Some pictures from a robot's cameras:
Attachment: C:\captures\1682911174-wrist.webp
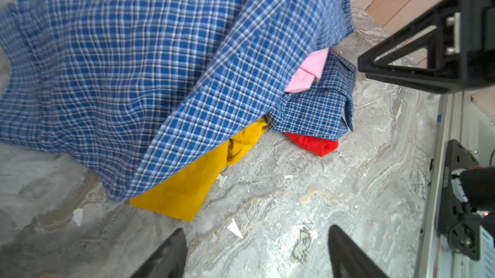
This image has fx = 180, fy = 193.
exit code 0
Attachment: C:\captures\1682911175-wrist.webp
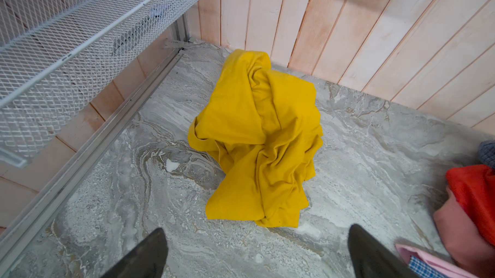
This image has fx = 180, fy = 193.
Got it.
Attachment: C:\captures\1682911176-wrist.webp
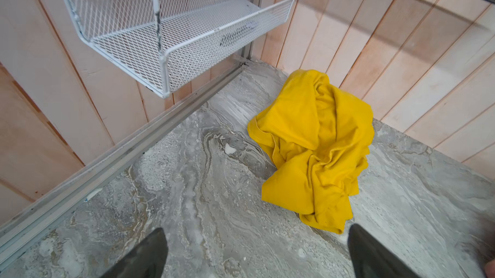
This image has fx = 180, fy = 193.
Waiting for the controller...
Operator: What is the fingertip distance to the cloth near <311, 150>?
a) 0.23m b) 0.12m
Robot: a
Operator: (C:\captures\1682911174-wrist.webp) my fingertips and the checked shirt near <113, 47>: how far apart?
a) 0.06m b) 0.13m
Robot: b
